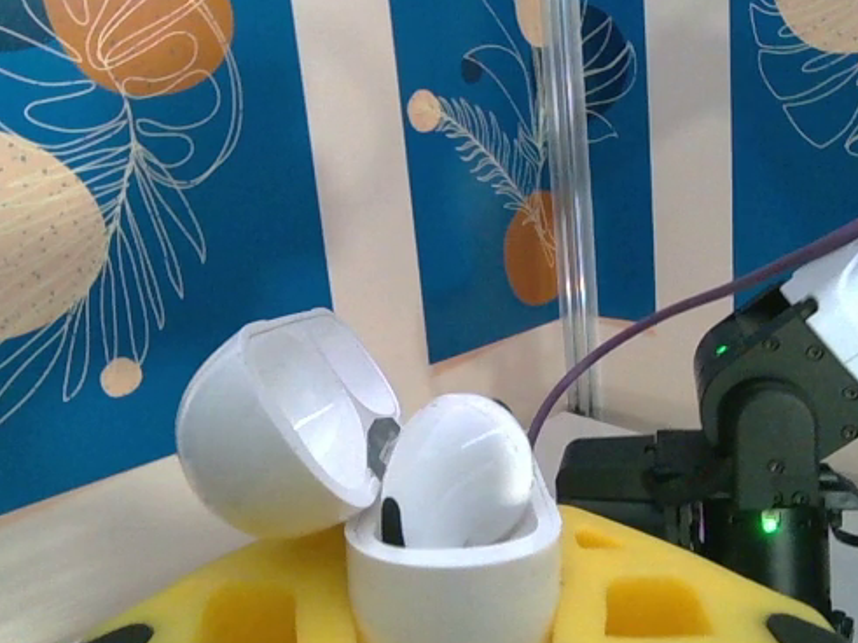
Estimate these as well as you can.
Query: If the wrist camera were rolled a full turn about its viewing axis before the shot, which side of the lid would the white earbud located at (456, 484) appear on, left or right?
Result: right
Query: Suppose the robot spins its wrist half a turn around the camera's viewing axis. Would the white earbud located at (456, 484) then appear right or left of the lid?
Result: left
